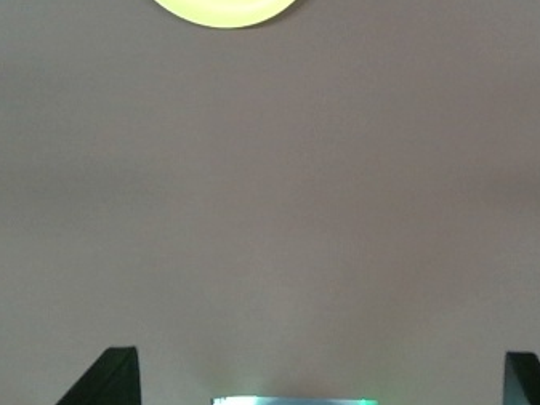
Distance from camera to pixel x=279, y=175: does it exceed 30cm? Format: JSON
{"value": true}
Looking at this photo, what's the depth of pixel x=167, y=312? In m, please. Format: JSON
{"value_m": 0.735}
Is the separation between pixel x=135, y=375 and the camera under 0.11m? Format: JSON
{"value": false}
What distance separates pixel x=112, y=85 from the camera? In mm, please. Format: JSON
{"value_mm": 630}
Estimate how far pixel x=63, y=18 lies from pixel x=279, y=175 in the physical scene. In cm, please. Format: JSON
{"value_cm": 25.5}
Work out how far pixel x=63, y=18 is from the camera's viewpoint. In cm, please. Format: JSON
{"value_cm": 61.0}
